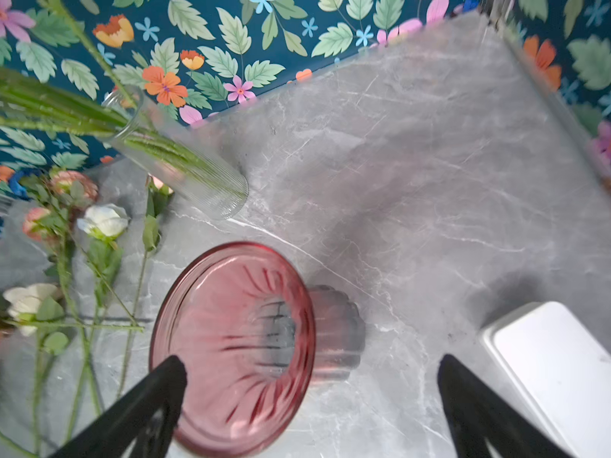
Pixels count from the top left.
Q1. The surface at (12, 159) — depth, in cm? Number only.
A1. 56.8

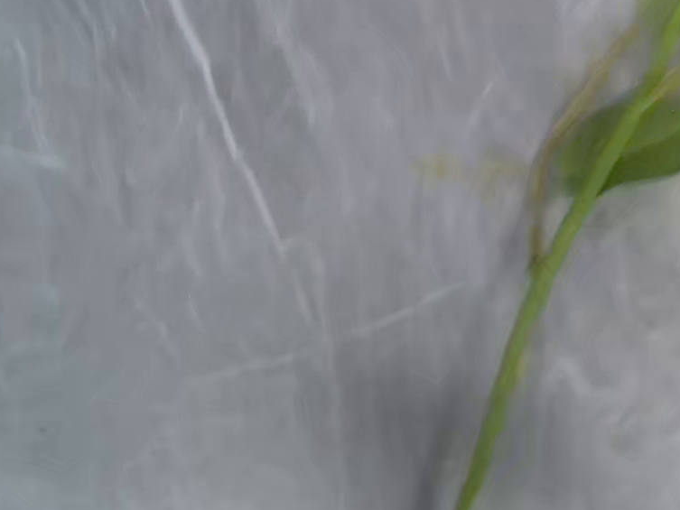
Q2. The surface at (128, 149) — depth, in cm? Number only.
A2. 18.0

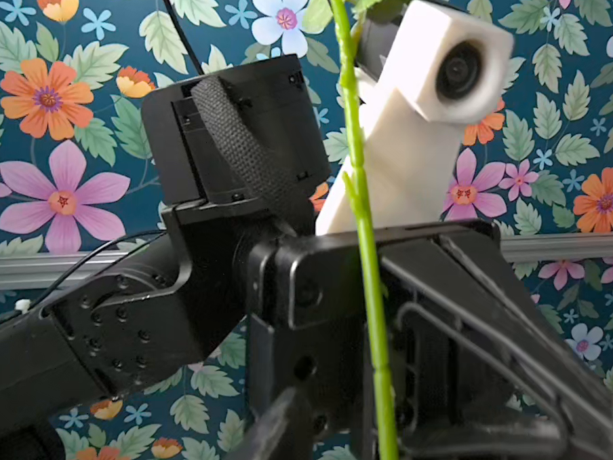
Q3. The surface at (171, 125) — depth, in cm? Number only.
A3. 22.7

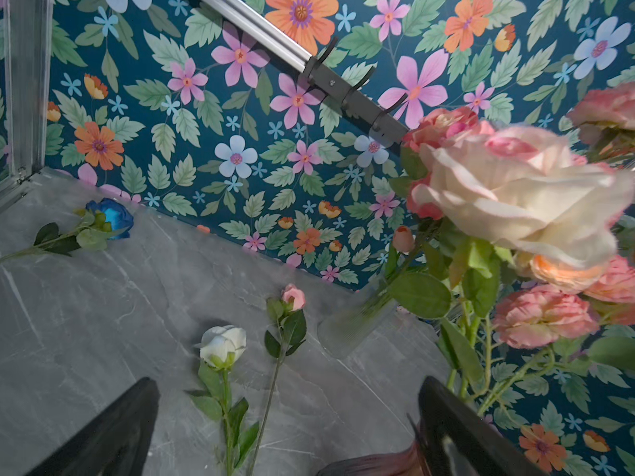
Q4. The surface at (500, 427) — depth, in cm? Number only.
A4. 78.9

